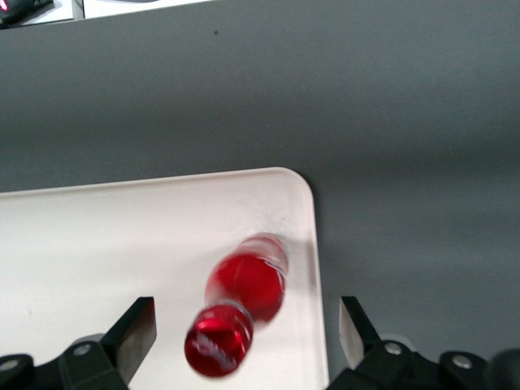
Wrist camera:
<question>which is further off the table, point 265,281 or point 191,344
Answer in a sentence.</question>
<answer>It's point 191,344.</answer>
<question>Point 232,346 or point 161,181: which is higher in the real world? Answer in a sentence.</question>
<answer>It's point 232,346.</answer>
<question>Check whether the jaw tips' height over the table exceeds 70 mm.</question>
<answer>yes</answer>
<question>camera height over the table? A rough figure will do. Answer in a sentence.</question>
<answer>It's 307 mm up.</answer>
